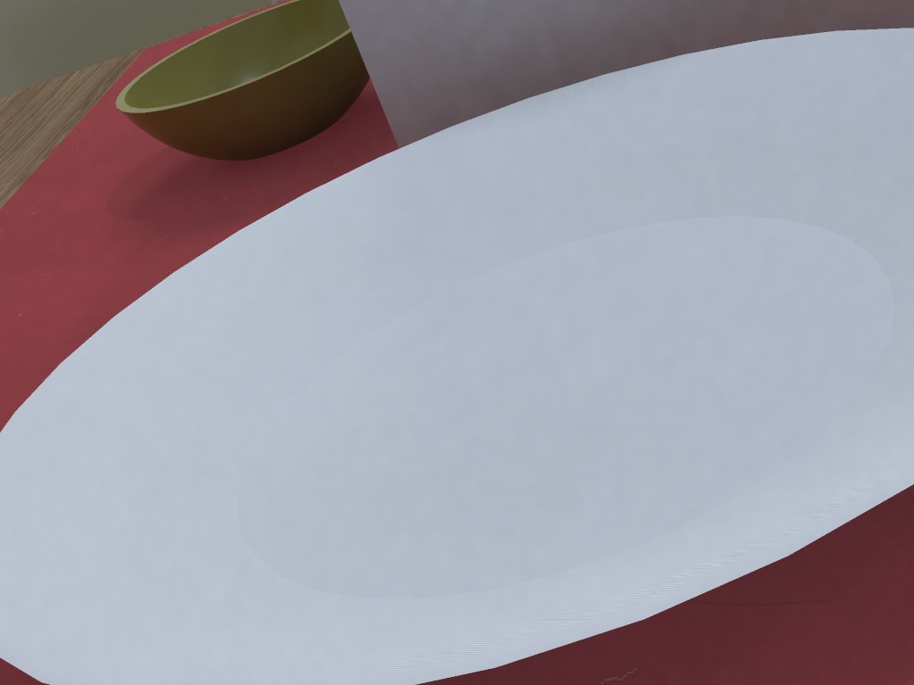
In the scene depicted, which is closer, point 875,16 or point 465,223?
point 465,223

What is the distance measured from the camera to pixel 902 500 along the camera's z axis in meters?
0.252

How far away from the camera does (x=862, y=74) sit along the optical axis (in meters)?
0.355

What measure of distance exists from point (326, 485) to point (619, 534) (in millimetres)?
70

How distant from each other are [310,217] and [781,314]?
0.131 m

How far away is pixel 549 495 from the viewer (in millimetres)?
282

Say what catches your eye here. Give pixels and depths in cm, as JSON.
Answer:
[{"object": "bowl", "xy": [261, 102], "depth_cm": 50.3}]

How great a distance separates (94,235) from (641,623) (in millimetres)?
318

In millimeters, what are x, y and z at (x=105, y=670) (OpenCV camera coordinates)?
(-51, 47, 248)

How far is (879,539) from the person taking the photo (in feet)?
0.808

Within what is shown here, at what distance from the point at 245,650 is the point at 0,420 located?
0.182 m

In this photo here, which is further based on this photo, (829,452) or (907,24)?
(907,24)

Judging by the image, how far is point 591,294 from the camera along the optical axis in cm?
34.5

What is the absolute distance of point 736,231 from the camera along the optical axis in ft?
1.138

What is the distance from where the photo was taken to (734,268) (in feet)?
1.089

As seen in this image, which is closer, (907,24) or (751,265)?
(751,265)

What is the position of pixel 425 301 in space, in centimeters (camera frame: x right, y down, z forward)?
(-0.7, -0.9, 37.4)

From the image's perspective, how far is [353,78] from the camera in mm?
519
